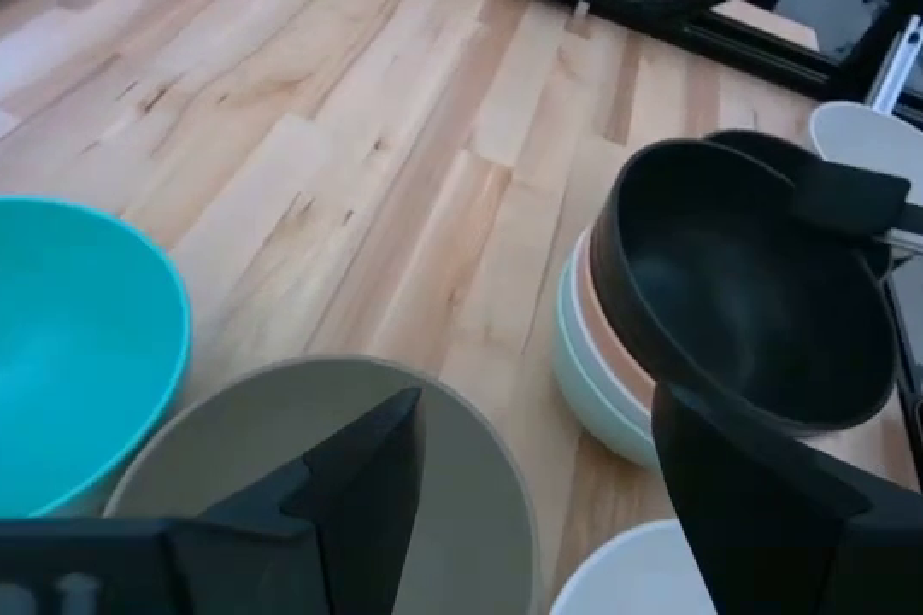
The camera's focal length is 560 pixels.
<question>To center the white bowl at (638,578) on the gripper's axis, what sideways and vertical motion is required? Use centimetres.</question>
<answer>5.4 centimetres right, 13.0 centimetres down.</answer>
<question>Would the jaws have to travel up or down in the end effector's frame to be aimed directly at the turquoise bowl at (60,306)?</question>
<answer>Down.</answer>
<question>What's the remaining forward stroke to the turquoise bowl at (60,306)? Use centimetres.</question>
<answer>About 14.8 centimetres.</answer>
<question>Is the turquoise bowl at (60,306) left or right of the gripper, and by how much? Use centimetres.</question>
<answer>21.2 centimetres left.</answer>
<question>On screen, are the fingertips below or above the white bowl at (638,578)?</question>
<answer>Above.</answer>
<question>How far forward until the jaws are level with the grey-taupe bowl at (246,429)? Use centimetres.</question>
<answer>About 10.0 centimetres.</answer>
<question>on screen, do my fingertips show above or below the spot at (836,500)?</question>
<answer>Above.</answer>
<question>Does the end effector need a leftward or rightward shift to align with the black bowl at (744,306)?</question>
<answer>Right.</answer>
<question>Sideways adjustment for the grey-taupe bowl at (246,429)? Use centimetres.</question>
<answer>10.8 centimetres left.</answer>
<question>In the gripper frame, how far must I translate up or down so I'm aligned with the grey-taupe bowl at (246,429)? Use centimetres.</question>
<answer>6.7 centimetres down.</answer>
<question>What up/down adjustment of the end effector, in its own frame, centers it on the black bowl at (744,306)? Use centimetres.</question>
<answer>4.3 centimetres down.</answer>
